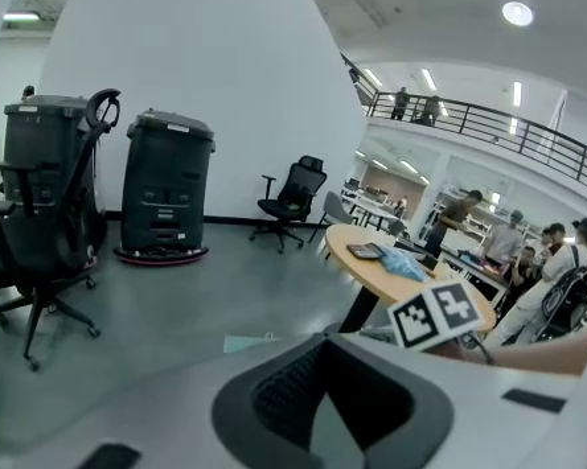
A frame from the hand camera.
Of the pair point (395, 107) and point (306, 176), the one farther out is point (395, 107).
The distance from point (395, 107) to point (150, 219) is 4.60 m.
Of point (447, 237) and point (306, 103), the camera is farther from point (306, 103).
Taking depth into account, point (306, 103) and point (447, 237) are 2.30 m apart.
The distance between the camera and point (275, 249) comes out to 2.25 m.
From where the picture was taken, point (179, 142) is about 1.17 m away.
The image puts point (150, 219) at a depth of 1.30 m.
